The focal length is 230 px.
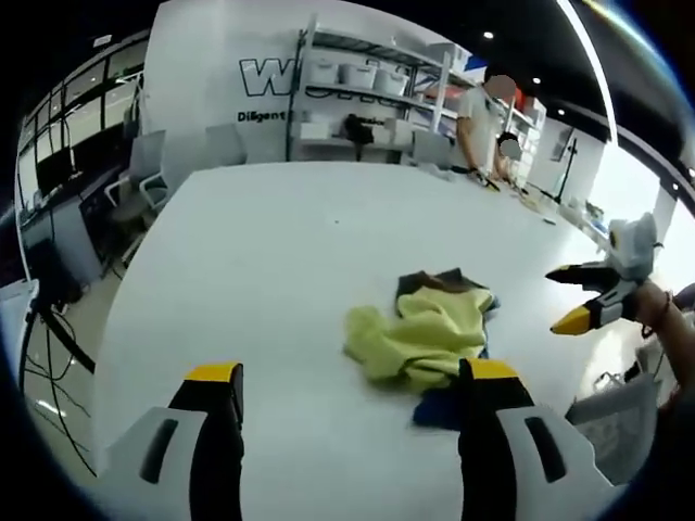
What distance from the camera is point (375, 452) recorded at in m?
0.171

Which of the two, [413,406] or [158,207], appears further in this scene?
[158,207]

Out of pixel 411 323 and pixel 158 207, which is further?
pixel 158 207

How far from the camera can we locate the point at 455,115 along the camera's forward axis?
85.97 inches

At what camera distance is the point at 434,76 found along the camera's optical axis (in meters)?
2.289

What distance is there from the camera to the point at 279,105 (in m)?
1.996

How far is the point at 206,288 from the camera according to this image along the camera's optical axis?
31.0cm

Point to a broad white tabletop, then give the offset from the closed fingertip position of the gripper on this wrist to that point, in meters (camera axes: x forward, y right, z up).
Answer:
(272, 270), offset (0.243, -0.131, 0.033)

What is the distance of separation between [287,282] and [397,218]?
14.05 inches

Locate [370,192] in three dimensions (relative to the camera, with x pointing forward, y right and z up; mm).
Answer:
(725, 60, 220)

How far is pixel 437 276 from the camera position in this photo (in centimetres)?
40.1

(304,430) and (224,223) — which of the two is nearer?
(304,430)

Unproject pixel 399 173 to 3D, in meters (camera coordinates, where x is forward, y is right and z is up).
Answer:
(1.019, 0.220, 0.412)

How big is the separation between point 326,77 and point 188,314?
2.151 m

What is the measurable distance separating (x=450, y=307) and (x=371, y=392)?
14.3cm

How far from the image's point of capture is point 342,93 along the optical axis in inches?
85.20

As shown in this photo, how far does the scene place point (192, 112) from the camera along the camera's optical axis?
5.003 feet

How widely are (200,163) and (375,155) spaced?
6.839ft
